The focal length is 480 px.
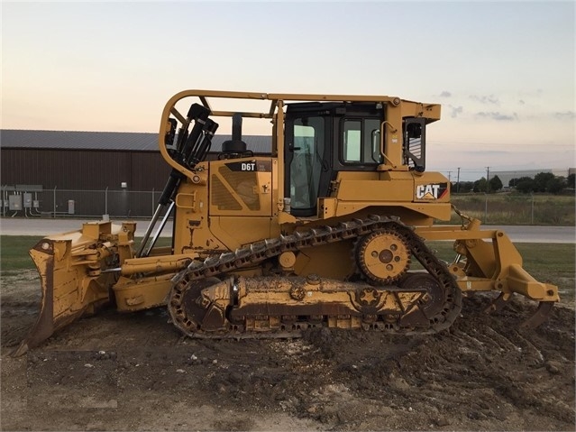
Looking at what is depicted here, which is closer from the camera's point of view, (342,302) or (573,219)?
(342,302)

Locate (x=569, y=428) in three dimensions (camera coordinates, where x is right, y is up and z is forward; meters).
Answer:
(2.43, -1.84, 4.16)

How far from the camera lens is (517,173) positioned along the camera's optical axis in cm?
6309

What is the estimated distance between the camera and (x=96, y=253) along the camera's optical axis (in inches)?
255

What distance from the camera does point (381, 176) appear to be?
22.4ft

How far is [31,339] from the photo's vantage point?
5.71m

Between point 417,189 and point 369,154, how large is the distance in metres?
0.88

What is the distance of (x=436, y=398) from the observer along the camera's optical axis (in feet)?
15.2

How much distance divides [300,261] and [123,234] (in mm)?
2799

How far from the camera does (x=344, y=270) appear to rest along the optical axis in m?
7.03

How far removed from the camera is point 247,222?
278 inches

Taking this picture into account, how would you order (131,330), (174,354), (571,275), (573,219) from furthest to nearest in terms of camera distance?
(573,219) > (571,275) > (131,330) > (174,354)

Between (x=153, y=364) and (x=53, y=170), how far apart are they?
32284 millimetres

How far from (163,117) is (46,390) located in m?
3.70

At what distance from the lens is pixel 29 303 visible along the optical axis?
26.6ft

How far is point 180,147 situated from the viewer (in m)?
7.25

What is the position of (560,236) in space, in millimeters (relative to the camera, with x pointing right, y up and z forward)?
(12492, -951, 22094)

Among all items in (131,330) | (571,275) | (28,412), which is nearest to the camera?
(28,412)

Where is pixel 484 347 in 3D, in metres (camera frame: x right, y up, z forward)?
(2.50, -1.68, 6.13)

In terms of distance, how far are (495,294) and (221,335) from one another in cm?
557

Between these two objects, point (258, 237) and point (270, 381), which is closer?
point (270, 381)

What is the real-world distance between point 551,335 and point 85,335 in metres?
6.31

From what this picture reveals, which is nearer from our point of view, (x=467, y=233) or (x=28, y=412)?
(x=28, y=412)
